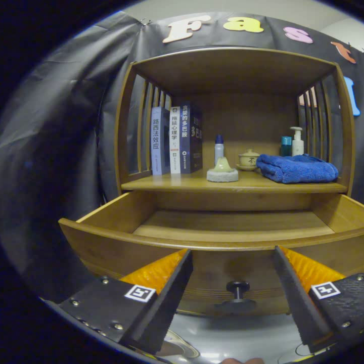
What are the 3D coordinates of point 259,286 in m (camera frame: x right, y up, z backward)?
(0.072, -0.129, -0.128)

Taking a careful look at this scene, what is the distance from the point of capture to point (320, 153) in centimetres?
35.2

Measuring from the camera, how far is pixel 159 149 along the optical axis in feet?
1.687

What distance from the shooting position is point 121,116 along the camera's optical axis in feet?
1.168

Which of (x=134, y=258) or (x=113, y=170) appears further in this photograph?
(x=113, y=170)

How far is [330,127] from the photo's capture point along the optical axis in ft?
0.939

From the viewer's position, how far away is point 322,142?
33.7 cm

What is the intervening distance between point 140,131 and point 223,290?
468mm

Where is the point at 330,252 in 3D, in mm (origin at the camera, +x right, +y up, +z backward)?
(143, -85, -102)

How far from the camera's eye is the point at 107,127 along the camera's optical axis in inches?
25.53

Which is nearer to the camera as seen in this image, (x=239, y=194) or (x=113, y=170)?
(x=239, y=194)

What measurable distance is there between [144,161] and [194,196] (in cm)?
20.0

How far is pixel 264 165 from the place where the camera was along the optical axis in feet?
1.264

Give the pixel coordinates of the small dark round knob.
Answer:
(237, 290)

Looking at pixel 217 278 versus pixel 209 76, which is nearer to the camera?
pixel 217 278

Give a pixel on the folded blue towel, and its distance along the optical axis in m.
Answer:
(297, 168), 0.283 m

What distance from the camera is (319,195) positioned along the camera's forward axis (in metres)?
0.326

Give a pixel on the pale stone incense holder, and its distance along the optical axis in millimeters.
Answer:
[222, 172], 360 millimeters

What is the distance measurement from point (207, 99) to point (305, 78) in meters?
0.394

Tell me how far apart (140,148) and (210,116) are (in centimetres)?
33.3
